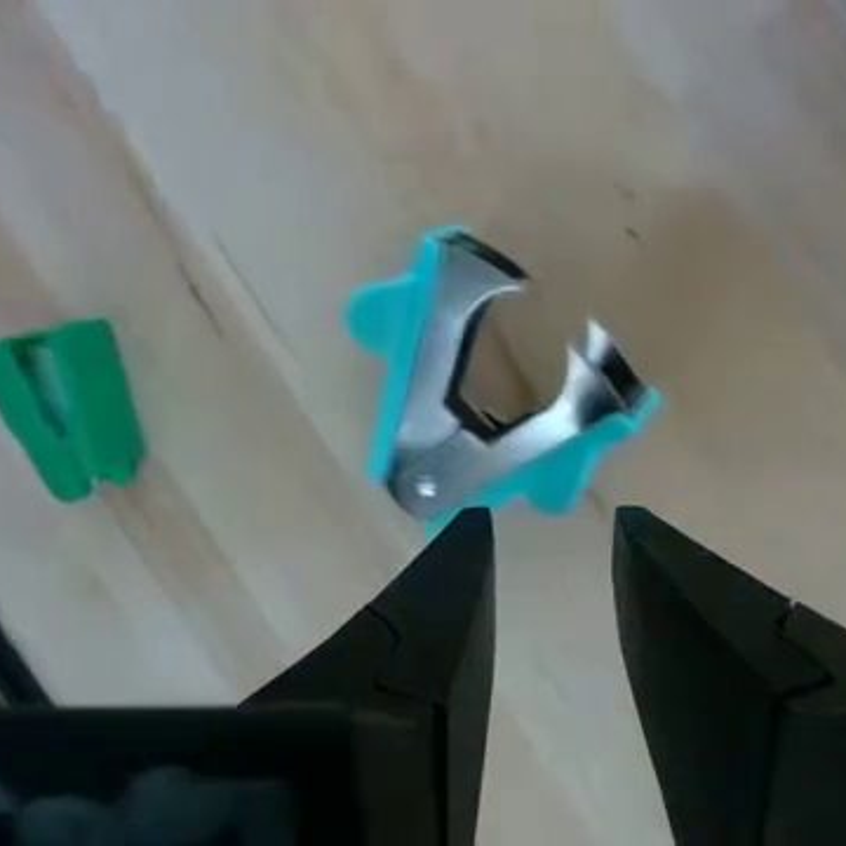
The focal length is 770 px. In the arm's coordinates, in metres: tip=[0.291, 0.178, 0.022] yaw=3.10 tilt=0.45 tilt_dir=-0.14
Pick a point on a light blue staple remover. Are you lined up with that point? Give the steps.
Light blue staple remover: pixel (457, 459)
Where the gripper would land: (627, 482)
Gap right in the image ~ -0.018 m
Gap up in the image ~ 0.011 m
Image right, in the arm's axes = (cos(yaw), sin(yaw)) = (cos(3.10), sin(3.10)) = (-0.999, 0.042)
Image up, in the arm's axes = (-sin(yaw), cos(yaw)) = (-0.042, -0.999)
Move = gap right * image right + gap up * image up = -0.018 * (-0.999, 0.042) + 0.011 * (-0.042, -0.999) = (0.018, -0.012) m
Target = tip + move = (0.291, 0.178) + (0.018, -0.012) = (0.309, 0.166) m
Length of the move = sqrt(0.018**2 + (-0.012)**2) = 0.022 m
Lined up (within 0.02 m)? 0.022 >= 0.02, so no
